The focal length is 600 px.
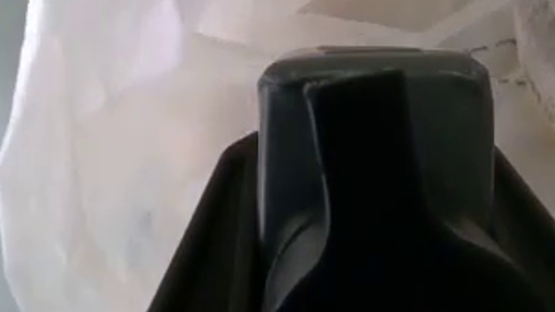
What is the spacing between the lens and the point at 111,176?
0.576 ft

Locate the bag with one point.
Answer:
(141, 115)

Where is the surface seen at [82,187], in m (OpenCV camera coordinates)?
(-0.055, 0.009, 0.172)

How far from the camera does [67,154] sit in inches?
6.77

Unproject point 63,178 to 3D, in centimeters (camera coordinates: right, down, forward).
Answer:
(-5.9, 0.6, 17.1)

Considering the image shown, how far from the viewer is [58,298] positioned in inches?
6.42

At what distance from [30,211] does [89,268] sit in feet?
0.07

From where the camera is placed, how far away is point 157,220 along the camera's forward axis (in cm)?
17.4

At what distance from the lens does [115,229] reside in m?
0.17

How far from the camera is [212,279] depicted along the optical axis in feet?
0.30

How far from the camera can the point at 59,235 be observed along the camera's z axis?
0.17 m

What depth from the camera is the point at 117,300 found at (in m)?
0.16
